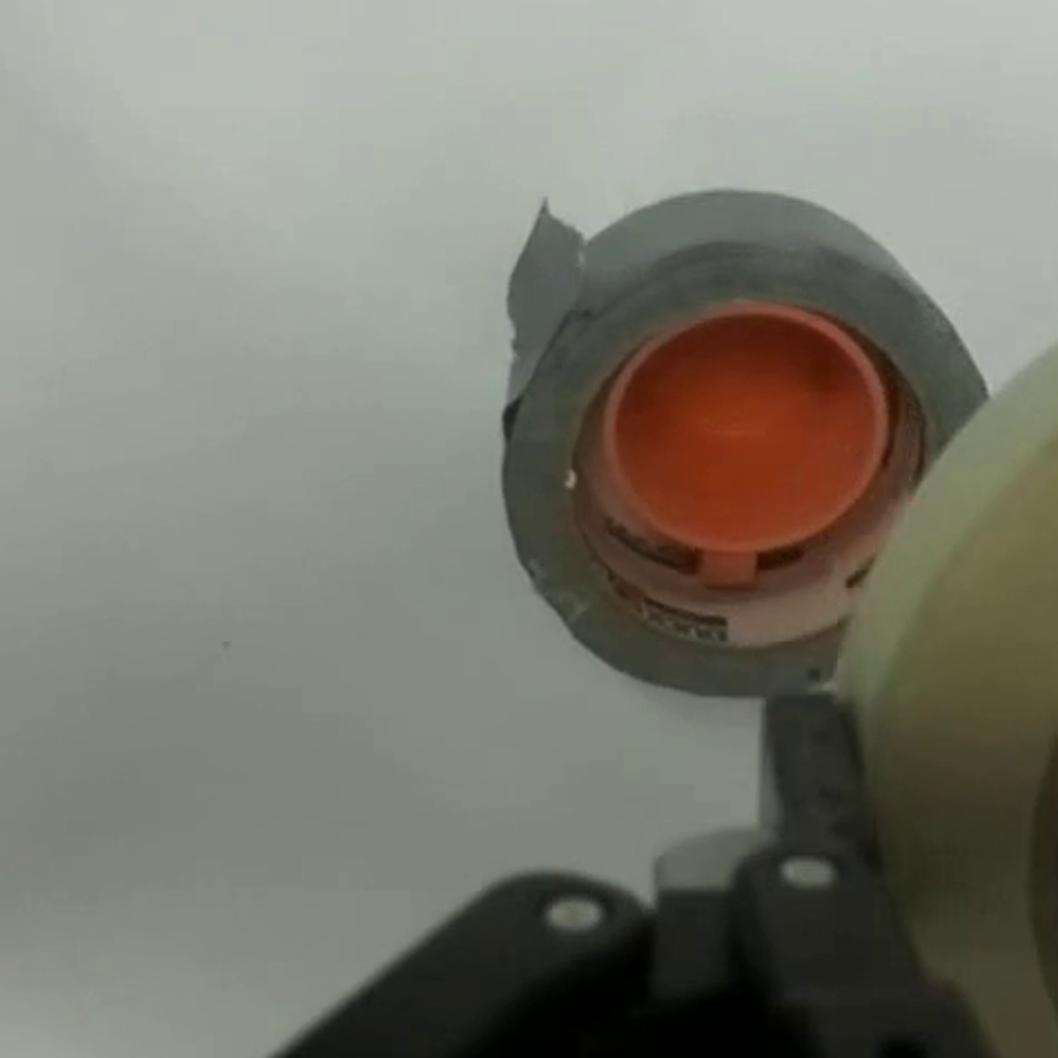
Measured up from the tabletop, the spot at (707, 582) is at 3cm.
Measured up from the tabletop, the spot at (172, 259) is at 0cm.
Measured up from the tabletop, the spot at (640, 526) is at 4cm.
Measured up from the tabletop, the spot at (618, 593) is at 5cm.
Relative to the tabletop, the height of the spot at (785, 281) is 5cm.
